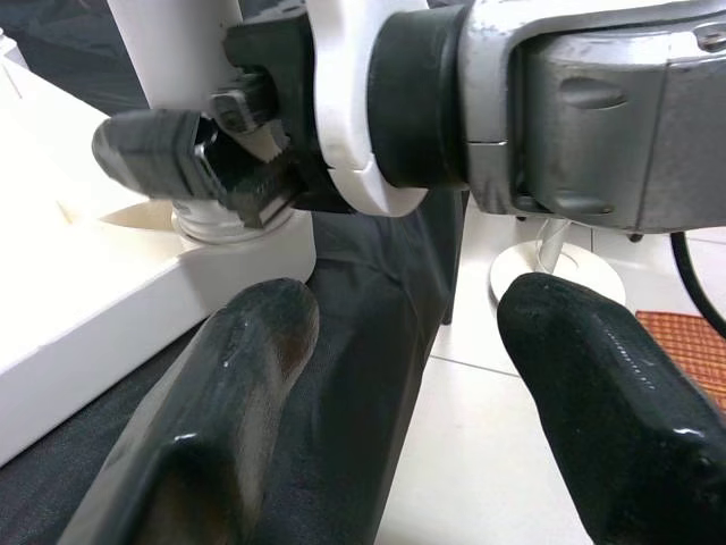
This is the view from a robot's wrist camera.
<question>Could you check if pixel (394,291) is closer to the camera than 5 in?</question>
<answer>No</answer>
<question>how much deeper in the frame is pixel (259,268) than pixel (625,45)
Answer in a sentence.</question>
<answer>Relative to the camera, pixel (259,268) is deeper than pixel (625,45) by 4.2 in.</answer>
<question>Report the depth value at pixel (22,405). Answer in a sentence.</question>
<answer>The image puts pixel (22,405) at a depth of 5.8 in.</answer>
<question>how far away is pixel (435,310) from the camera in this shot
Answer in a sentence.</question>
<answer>Pixel (435,310) appears at a camera distance of 9.5 in.</answer>
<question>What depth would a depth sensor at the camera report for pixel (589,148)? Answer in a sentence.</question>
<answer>In this image, the depth of pixel (589,148) is roughly 3.6 in.</answer>
